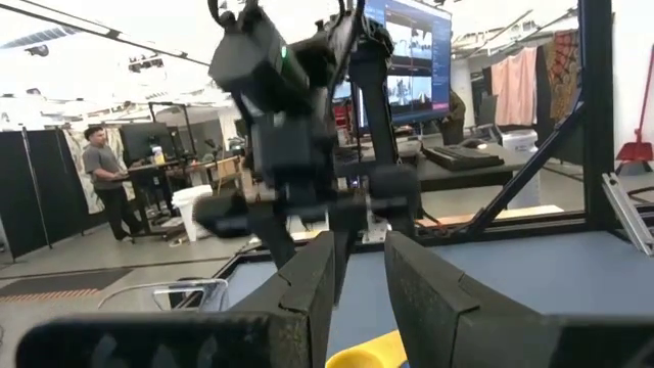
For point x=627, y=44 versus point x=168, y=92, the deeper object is point x=168, y=92.
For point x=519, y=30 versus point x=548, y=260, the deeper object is point x=519, y=30.
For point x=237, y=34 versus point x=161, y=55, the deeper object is point x=161, y=55.
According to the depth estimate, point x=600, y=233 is 0.6 m from the camera.
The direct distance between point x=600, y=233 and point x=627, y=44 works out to 4.0 m.
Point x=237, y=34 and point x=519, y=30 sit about 5.3 m from each other.
